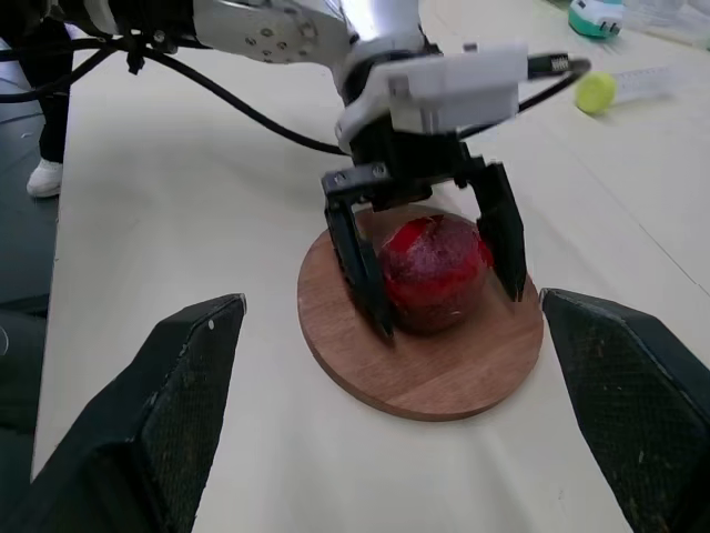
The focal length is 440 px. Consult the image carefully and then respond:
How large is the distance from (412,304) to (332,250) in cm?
7.3

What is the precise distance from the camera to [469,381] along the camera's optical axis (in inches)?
9.03

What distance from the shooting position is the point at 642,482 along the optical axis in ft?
0.221

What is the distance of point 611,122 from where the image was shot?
0.438 metres

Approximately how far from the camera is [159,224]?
0.287m

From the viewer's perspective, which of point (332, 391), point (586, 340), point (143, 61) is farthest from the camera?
point (143, 61)

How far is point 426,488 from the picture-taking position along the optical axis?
20.7 centimetres

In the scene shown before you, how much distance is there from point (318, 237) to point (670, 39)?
0.613 m

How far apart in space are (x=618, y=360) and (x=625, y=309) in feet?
0.036

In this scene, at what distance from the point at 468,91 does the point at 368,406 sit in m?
0.158

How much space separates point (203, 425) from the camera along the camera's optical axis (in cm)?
7.5

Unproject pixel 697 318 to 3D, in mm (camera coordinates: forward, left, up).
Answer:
(295, -239, -36)

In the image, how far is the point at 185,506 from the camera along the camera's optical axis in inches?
2.65

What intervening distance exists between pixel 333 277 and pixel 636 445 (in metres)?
0.200

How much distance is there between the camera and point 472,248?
21.7cm

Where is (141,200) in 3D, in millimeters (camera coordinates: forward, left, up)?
(299, 146, 45)

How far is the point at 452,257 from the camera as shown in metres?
0.211

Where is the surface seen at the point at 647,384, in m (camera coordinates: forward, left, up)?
(0.066, -0.046, -0.018)

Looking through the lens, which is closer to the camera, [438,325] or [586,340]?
[586,340]

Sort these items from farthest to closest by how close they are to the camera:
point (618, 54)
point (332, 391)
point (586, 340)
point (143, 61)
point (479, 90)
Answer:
point (618, 54) → point (143, 61) → point (332, 391) → point (479, 90) → point (586, 340)

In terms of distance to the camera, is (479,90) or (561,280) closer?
(479,90)

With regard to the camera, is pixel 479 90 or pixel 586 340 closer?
pixel 586 340

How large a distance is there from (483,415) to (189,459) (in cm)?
19.5
